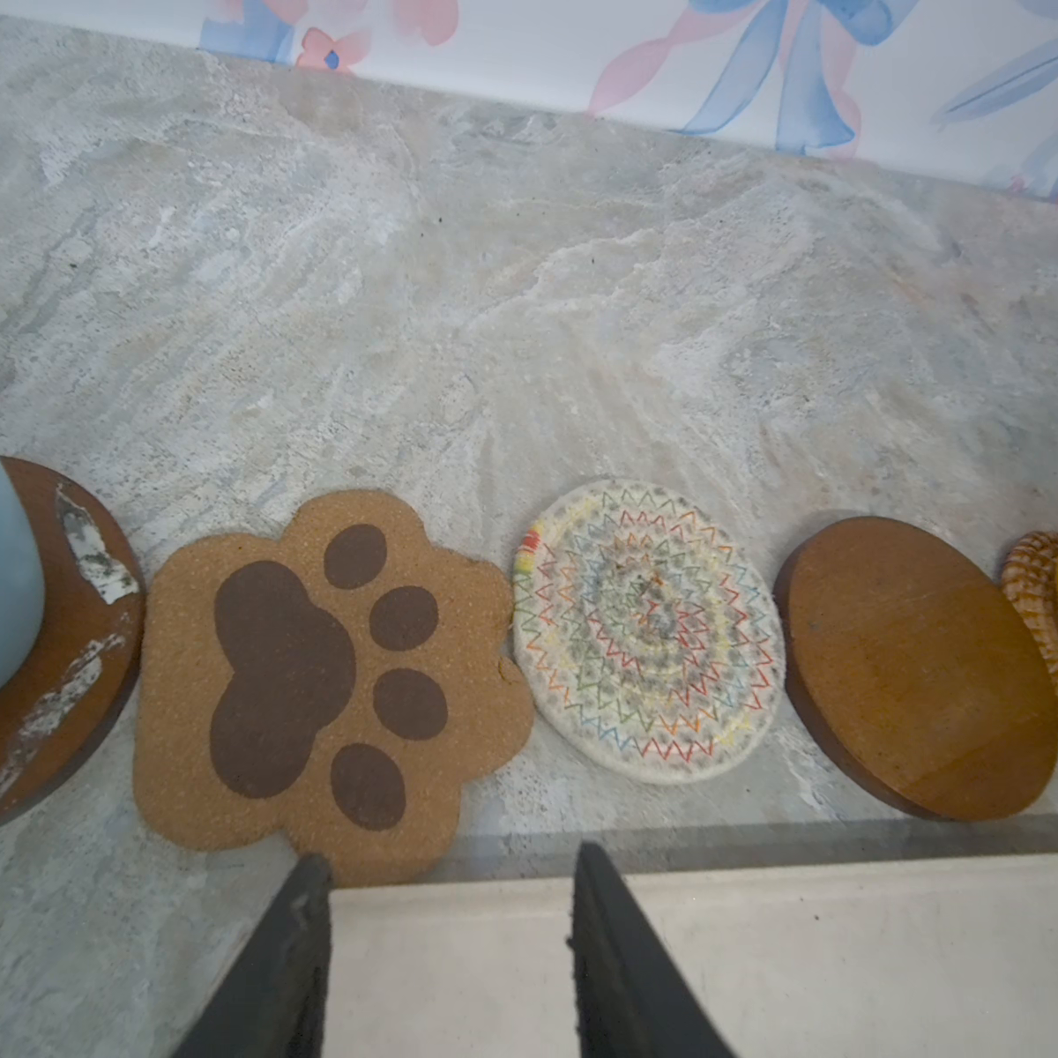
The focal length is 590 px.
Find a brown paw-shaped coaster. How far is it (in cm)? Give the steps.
Position in the image: (335, 696)
Opposite edges: (143, 669), (532, 702)
Size in pixels = sqrt((532 - 143)^2 + (702 - 669)^2) = 390 px
Actual size: about 12.0 cm
Depth = focal length * actual size / size in pixels = 590 * 12.0 / 390 = 18.2 cm
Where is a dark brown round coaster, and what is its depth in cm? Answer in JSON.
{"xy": [917, 677], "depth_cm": 21.9}
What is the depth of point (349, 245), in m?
0.274
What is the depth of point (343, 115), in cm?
31.2
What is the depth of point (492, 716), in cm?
19.0
